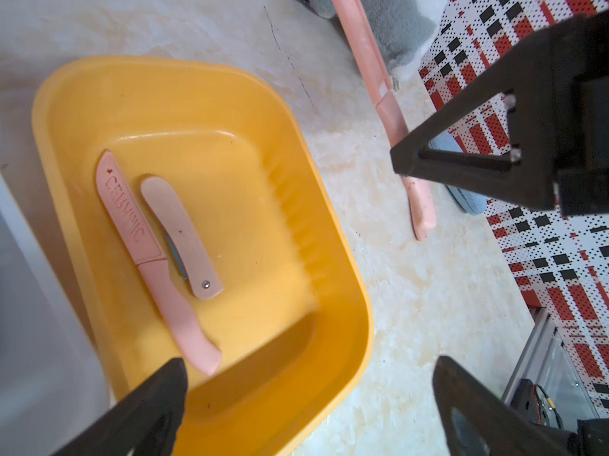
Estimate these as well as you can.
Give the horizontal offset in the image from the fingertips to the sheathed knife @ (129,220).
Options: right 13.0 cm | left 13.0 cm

left 13.0 cm

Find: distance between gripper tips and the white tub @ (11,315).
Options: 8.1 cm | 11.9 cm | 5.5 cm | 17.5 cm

17.5 cm

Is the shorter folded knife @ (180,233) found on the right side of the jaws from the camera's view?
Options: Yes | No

No

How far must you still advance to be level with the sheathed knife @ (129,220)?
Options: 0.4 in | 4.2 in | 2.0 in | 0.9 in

4.2 in

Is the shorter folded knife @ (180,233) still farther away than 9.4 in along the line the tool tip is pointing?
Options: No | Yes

No

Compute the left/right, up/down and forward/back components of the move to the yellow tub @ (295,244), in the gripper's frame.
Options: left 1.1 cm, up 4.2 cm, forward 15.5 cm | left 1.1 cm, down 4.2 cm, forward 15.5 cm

left 1.1 cm, down 4.2 cm, forward 15.5 cm

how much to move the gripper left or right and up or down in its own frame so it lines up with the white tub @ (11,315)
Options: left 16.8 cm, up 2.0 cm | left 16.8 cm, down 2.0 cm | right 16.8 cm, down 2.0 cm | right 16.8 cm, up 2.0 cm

left 16.8 cm, down 2.0 cm

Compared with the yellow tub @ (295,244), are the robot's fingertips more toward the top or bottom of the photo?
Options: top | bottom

bottom

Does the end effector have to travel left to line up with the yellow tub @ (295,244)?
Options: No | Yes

Yes

